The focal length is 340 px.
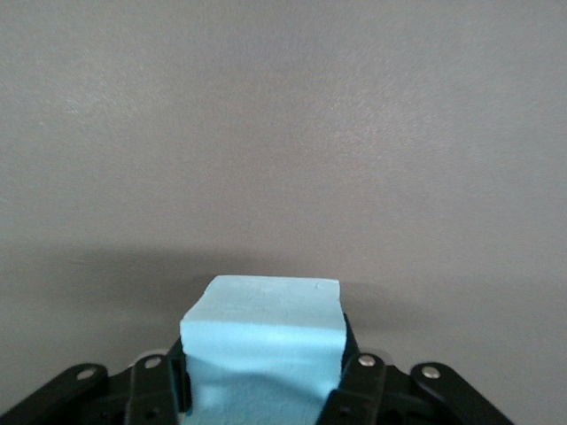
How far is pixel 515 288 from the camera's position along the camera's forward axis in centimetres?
21.2

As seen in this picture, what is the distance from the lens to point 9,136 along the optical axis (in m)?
0.20

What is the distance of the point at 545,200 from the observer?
0.21 meters

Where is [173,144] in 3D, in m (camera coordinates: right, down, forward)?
(-0.066, -0.041, 0.202)

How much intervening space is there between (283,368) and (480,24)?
217 mm

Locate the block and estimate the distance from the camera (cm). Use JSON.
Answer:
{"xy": [264, 350], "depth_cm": 12.3}

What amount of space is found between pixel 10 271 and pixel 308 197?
0.19m

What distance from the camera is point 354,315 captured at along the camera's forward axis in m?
0.21

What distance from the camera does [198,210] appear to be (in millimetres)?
205

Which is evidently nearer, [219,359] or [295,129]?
[219,359]

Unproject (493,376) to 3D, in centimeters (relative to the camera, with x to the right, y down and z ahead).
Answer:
(13.3, 10.4, 21.7)

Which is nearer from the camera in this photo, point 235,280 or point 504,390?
point 235,280

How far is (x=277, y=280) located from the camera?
168mm

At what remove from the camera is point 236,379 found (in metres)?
0.12

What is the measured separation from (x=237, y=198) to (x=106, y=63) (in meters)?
0.11

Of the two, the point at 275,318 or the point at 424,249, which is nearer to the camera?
the point at 275,318

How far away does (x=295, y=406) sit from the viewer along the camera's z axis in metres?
0.12

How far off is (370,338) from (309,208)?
90 millimetres
